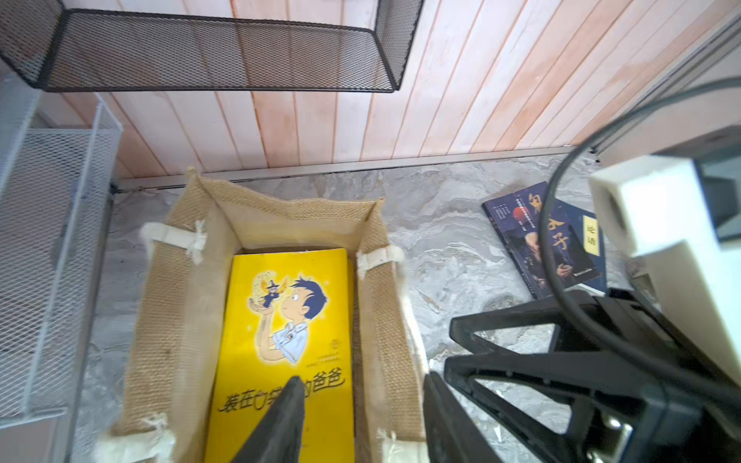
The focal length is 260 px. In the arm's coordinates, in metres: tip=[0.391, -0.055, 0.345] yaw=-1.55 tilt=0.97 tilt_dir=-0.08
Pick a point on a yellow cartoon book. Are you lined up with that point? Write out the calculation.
Yellow cartoon book: at (286, 320)
Going straight down, the gripper lands at: (336, 384)
Offset right in the picture ≈ -0.060 m
Offset up in the picture ≈ 0.061 m
Picture right, in the arm's axes = (cos(yaw), sin(yaw)) = (cos(-1.55), sin(-1.55)) = (0.021, -1.000)
Picture up, in the arm's axes = (-sin(yaw), cos(yaw)) = (1.000, 0.021)
Move = offset right × picture right + offset up × picture up = -0.060 × (0.021, -1.000) + 0.061 × (1.000, 0.021) = (0.060, 0.061) m
Target = tip + move = (0.391, -0.055) + (0.060, 0.061) = (0.451, 0.006) m
Length of the move = √(0.060² + 0.061²) = 0.086 m
Lined up (within 0.02 m)? 0.086 ≥ 0.02, so no
